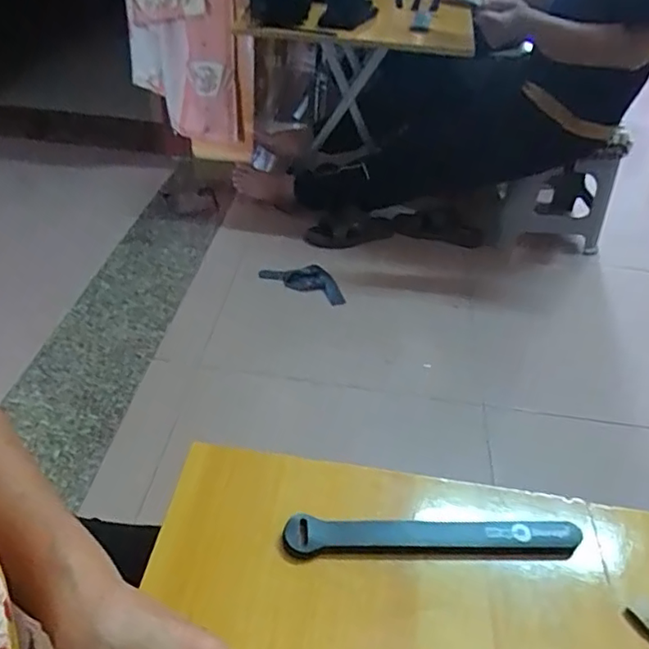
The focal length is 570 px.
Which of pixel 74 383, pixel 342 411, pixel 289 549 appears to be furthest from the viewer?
pixel 342 411

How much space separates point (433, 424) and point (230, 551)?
94.7cm

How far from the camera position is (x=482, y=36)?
4.391ft

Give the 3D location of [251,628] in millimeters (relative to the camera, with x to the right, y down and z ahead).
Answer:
(-45, 185, 338)

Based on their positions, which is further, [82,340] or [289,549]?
[82,340]

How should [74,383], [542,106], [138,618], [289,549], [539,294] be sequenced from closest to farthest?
[138,618] < [289,549] < [74,383] < [542,106] < [539,294]

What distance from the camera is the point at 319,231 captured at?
1.734 m

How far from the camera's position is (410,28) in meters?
1.587

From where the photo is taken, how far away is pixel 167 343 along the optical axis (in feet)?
4.803

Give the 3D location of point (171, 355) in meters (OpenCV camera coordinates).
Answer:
(-0.395, 0.080, 1.453)

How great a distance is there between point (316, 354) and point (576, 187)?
1256 mm

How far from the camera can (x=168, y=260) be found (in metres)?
1.539

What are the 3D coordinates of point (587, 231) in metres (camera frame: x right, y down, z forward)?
(0.799, -0.281, 1.786)

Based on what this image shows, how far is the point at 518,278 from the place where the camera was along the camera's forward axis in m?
1.667

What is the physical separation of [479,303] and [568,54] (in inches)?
25.34

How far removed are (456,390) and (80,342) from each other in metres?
0.852

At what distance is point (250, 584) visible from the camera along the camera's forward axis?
361 millimetres

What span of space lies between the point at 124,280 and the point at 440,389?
834 mm

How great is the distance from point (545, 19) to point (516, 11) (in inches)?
2.46

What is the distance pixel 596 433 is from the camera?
120.0cm

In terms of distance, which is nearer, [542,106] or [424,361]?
[424,361]

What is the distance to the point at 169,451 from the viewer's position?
1422 millimetres
